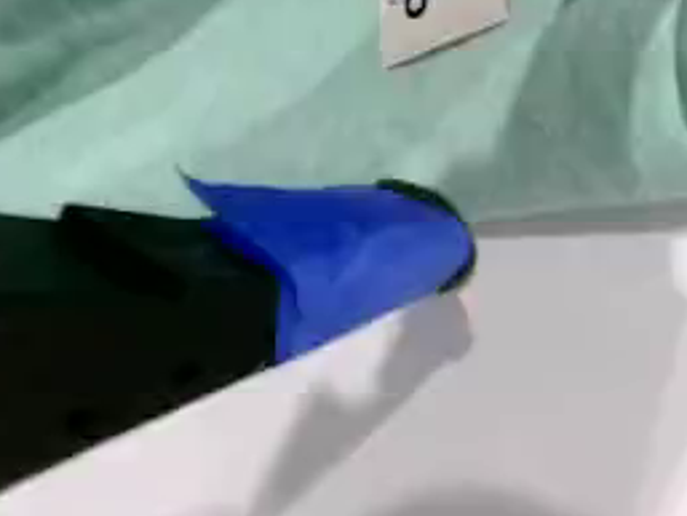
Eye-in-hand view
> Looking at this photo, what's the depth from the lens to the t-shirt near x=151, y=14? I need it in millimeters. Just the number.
146
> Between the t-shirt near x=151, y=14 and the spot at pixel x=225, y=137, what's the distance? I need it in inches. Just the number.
0.9
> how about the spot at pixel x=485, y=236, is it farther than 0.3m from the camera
No
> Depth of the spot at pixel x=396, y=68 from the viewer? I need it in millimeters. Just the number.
118
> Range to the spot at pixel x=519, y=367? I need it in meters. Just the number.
0.105
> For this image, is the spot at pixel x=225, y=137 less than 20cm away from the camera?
Yes
